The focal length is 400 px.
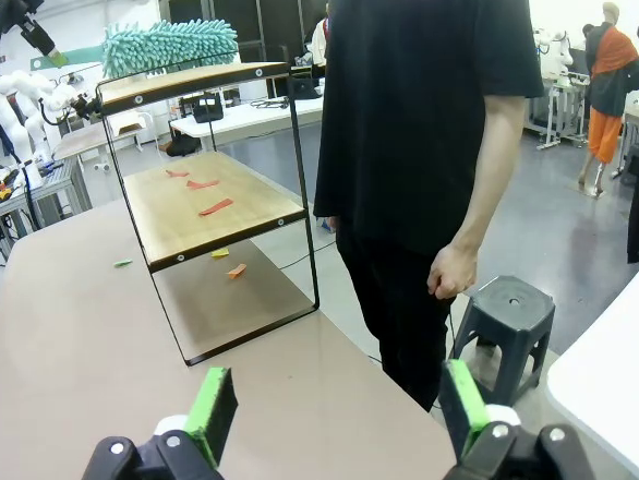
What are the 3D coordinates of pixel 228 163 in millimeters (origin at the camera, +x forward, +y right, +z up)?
(706, -168, 143)

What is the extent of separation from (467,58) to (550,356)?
1.301m

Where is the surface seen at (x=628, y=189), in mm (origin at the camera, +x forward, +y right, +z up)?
(2591, 2630, 460)

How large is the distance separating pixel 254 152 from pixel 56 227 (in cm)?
320.9

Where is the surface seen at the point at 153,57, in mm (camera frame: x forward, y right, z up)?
(638, -310, 345)

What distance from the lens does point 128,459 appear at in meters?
0.079

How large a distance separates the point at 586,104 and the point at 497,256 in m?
2.939

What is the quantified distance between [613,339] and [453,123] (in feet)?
1.275

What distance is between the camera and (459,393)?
0.110 meters

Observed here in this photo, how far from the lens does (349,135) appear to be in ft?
2.317

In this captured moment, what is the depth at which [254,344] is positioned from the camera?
51.8 cm

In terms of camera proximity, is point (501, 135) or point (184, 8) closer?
point (501, 135)

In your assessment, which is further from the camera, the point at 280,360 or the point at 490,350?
the point at 490,350

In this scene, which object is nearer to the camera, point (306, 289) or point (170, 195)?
point (170, 195)

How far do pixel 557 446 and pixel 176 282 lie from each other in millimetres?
676

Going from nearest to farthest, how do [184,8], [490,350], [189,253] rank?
[189,253], [490,350], [184,8]

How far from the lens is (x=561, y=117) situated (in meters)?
3.568

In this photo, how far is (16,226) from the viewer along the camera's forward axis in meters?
2.110

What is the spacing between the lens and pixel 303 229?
107.32 inches

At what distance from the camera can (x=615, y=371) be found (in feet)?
1.247

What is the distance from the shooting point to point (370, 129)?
0.614m

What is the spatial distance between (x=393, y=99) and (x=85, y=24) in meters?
6.038

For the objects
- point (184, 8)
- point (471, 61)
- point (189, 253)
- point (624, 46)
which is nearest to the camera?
point (189, 253)
